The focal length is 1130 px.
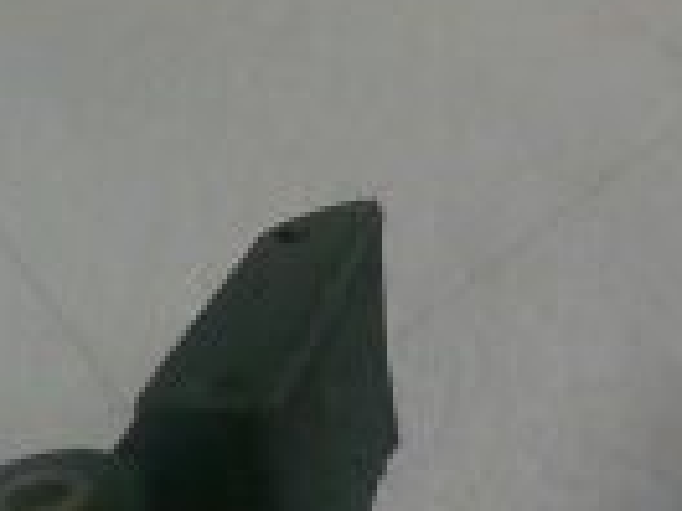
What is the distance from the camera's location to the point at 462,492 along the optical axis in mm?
137

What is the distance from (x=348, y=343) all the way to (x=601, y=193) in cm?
7.8

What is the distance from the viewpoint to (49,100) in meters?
0.181

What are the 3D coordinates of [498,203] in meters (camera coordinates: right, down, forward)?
(0.022, -0.007, 0.158)

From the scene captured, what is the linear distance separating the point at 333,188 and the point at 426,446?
1.65 inches

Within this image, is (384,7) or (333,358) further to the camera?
(384,7)

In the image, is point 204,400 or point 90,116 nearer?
point 204,400

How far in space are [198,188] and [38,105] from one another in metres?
0.031

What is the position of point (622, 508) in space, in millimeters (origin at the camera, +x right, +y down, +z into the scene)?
(34, 31, 132)

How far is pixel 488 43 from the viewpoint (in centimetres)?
17.3

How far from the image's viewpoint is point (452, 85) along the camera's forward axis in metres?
0.170

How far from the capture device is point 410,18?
0.585ft

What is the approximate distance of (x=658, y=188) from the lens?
0.507 ft

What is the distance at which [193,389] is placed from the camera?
0.074 metres

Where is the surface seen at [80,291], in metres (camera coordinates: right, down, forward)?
(-0.034, 0.005, 0.162)

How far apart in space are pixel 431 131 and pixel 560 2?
32 mm

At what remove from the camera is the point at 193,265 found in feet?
0.528

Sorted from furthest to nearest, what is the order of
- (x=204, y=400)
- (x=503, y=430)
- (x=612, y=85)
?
(x=612, y=85), (x=503, y=430), (x=204, y=400)

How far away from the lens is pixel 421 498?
0.138m

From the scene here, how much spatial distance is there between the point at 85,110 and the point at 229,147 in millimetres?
24

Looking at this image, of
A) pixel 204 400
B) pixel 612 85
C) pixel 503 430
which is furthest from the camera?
pixel 612 85

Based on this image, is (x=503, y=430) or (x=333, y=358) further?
(x=503, y=430)
